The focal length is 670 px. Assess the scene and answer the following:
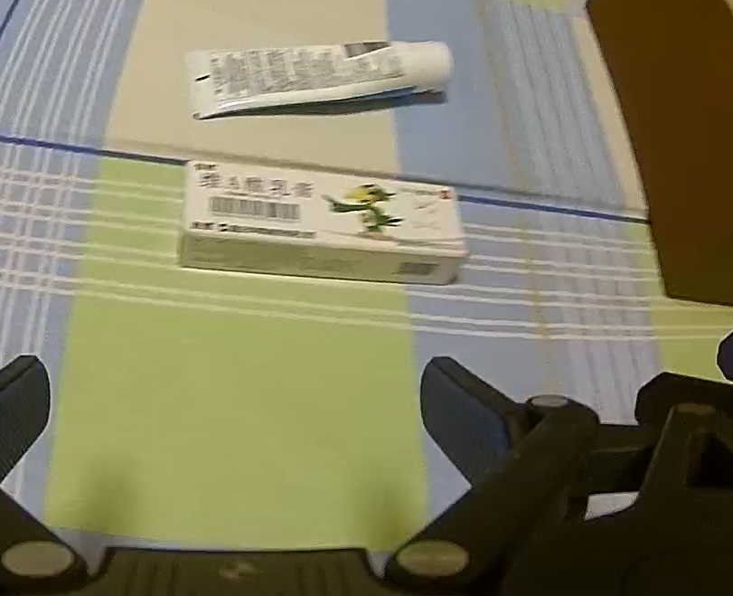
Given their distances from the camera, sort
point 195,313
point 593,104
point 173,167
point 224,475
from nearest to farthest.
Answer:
point 224,475 < point 195,313 < point 173,167 < point 593,104

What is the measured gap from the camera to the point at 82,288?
26.7cm

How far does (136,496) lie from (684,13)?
38.9cm

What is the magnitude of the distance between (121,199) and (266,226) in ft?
0.23

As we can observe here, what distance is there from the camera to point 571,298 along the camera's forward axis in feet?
1.14

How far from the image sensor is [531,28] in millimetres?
437

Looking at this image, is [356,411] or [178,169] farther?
[178,169]

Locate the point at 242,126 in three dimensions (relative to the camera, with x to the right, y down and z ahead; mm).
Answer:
(-61, -86, 328)

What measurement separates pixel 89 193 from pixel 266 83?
4.31 inches

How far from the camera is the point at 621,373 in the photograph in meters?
0.33

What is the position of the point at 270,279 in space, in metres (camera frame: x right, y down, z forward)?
(-0.042, -0.008, 0.297)

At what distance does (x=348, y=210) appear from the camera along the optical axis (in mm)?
296

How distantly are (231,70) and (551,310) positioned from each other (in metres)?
0.21

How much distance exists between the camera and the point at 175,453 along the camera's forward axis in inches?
9.85

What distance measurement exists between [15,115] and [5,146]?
0.063 ft

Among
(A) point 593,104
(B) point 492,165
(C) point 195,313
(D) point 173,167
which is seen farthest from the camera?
(A) point 593,104

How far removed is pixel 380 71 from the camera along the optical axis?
0.34 metres

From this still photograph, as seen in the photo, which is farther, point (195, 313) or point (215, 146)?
point (215, 146)

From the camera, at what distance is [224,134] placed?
1.056 feet

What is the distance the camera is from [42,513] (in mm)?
222

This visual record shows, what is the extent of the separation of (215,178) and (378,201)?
0.07 metres

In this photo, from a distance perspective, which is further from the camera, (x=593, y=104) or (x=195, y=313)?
(x=593, y=104)

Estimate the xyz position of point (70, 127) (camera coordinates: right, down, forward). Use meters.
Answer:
(-0.142, -0.081, 0.296)
